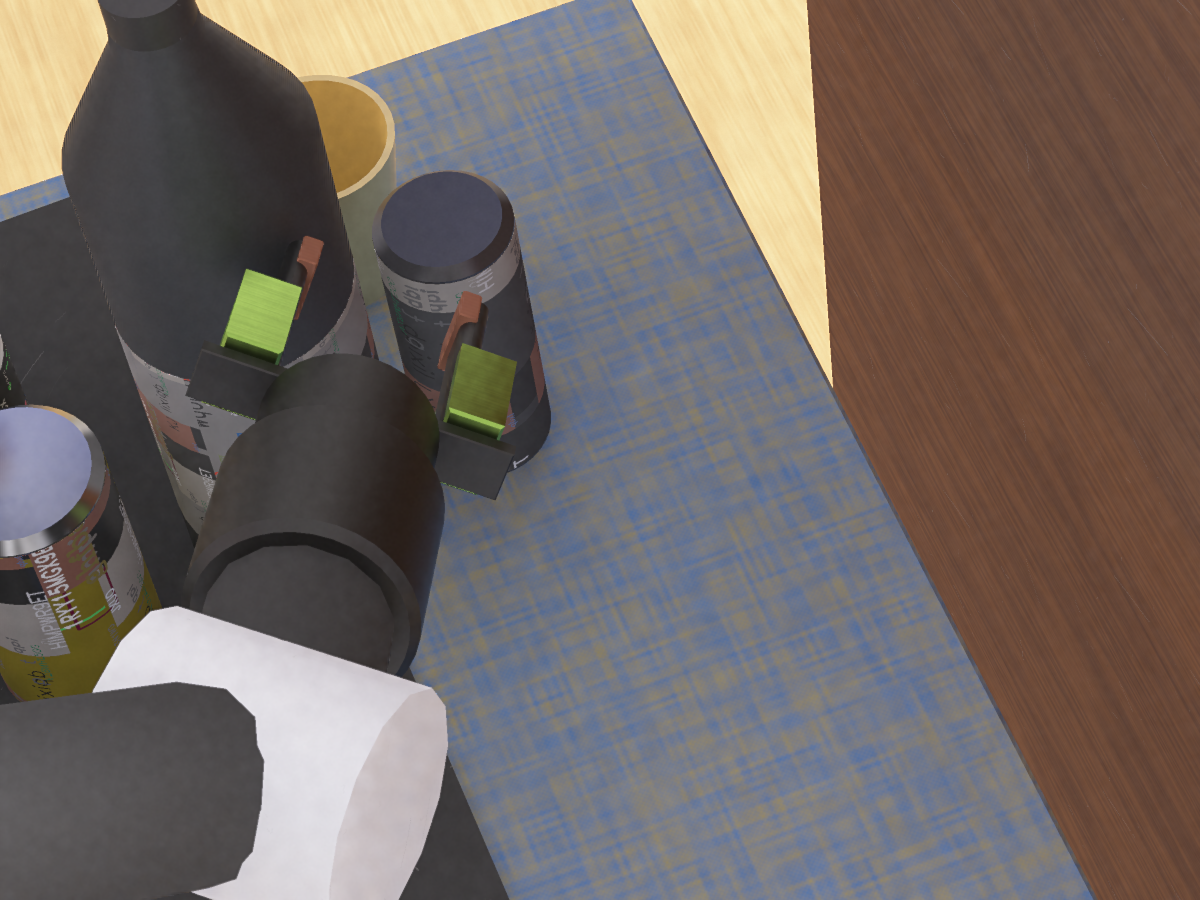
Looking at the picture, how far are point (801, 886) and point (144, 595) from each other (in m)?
0.268

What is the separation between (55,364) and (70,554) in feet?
0.664

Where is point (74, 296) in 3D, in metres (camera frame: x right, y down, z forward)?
(-0.219, -0.064, 1.408)

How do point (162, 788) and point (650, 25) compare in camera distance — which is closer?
point (162, 788)

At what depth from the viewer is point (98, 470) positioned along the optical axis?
1207 mm

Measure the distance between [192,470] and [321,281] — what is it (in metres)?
0.109

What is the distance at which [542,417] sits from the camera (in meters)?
1.329

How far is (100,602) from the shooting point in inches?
48.55

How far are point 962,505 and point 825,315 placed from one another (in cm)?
56.6

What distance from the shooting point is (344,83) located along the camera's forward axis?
1355 mm

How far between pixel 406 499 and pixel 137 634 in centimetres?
11.4

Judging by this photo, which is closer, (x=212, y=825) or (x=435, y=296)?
(x=212, y=825)

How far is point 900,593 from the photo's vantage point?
1289 millimetres

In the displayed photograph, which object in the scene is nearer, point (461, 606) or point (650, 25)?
point (461, 606)

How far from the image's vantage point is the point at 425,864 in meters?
1.239

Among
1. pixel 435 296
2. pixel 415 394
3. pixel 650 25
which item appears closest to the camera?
pixel 415 394

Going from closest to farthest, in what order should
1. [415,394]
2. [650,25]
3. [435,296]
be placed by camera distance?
[415,394]
[435,296]
[650,25]

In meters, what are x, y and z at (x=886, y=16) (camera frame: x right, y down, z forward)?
(0.121, -0.183, 1.424)

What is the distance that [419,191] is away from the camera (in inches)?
49.27

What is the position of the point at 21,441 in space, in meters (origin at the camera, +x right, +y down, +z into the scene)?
(-0.208, -0.003, 1.215)

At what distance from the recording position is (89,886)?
0.852 meters

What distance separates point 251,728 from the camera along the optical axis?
897 mm

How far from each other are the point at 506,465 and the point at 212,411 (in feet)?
0.515
